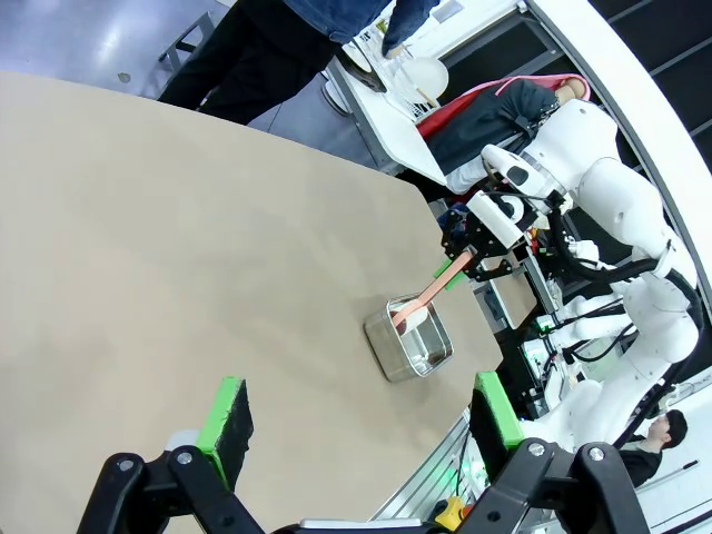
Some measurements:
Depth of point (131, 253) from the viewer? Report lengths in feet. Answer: 1.2 feet
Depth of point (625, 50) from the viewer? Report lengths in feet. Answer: 11.2 feet
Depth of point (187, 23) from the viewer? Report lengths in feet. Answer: 6.7 feet
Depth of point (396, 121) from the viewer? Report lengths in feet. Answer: 5.0 feet
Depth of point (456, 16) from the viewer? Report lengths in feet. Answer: 15.1 feet
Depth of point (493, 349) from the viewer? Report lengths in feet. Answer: 3.6 feet
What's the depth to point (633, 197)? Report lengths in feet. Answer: 1.4 feet
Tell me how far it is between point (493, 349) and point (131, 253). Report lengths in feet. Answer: 3.2 feet
